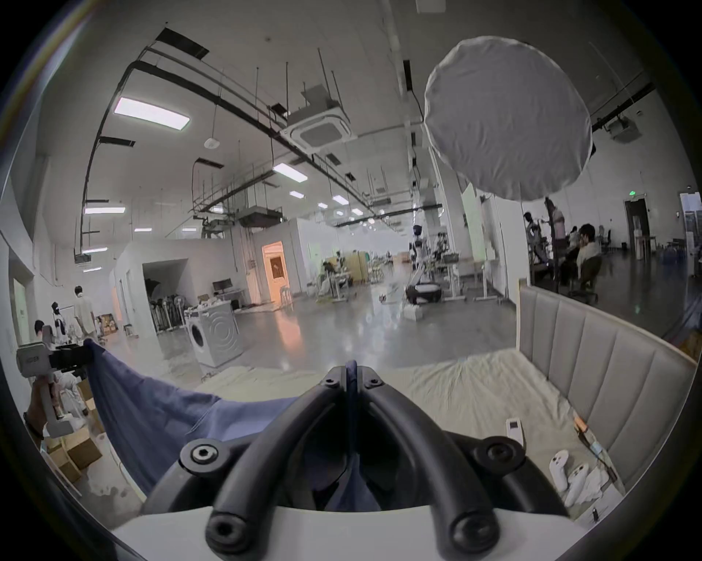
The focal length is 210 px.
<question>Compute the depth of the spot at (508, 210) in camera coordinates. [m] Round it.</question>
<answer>Close to 2.22 meters.</answer>
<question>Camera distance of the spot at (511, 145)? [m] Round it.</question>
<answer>About 0.62 meters.</answer>
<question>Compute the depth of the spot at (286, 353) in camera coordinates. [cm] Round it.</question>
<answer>The depth is 276 centimeters.</answer>
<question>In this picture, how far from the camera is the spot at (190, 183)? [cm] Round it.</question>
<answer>The depth is 577 centimeters.</answer>
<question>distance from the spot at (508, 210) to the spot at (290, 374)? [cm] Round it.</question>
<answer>Close to 315 centimeters.</answer>
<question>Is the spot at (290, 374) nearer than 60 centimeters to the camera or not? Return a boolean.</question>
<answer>false</answer>
